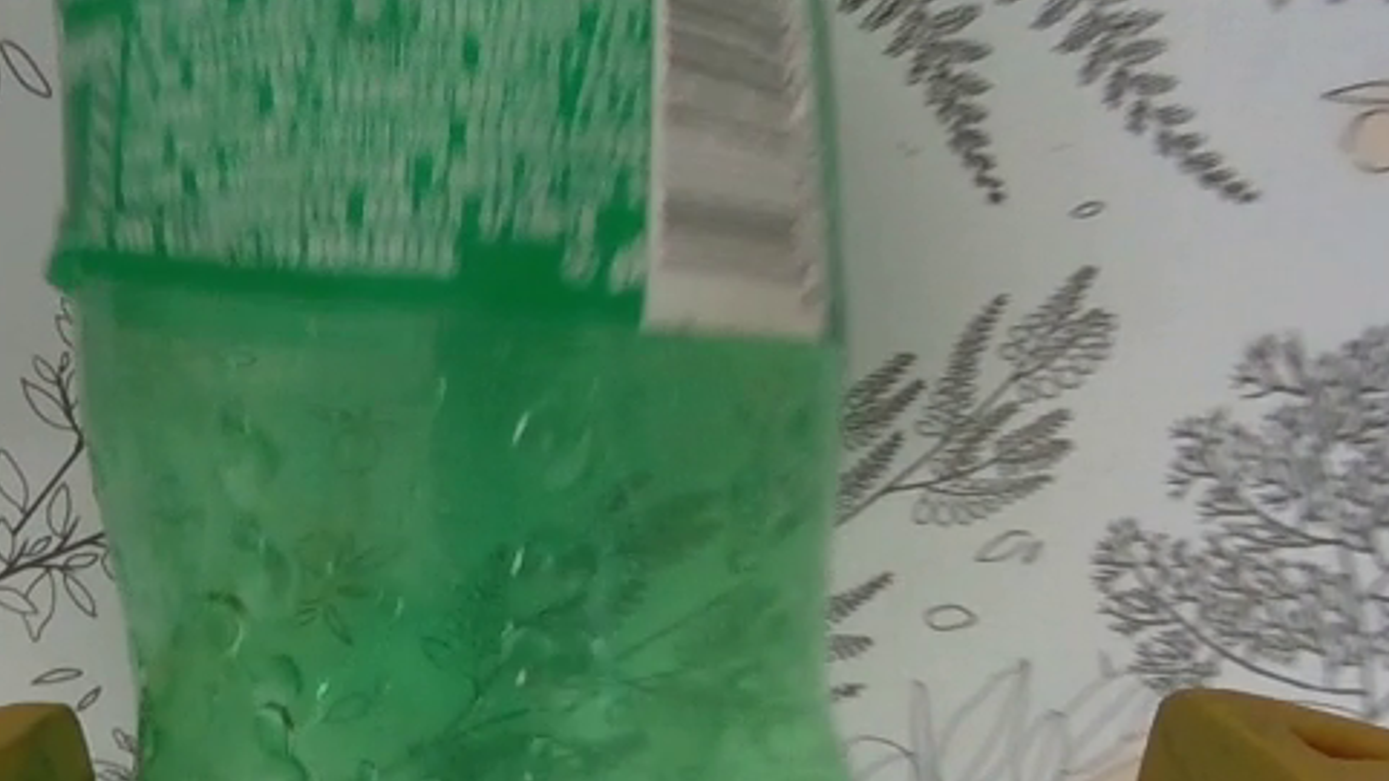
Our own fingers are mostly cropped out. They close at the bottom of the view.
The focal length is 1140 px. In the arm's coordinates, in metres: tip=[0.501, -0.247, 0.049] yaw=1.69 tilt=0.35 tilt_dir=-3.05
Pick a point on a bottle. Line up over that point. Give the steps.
Bottle: at (442, 266)
Going straight down, the gripper lands at: (615, 754)
Gap right in the image: about -0.009 m
Gap up in the image: about 0.041 m
Image right, in the arm's axes = (cos(yaw), sin(yaw)) = (cos(1.69), sin(1.69)) = (-0.119, 0.993)
Image up, in the arm's axes = (-sin(yaw), cos(yaw)) = (-0.993, -0.119)
Move = gap right * image right + gap up * image up = -0.009 * (-0.119, 0.993) + 0.041 * (-0.993, -0.119) = (-0.040, -0.014) m
Target = tip + move = (0.501, -0.247) + (-0.040, -0.014) = (0.461, -0.261) m
Length of the move = sqrt((-0.040)^2 + (-0.014)^2) = 0.042 m
Lined up to begin with (within 0.02 m)? 0.042 >= 0.02, so no
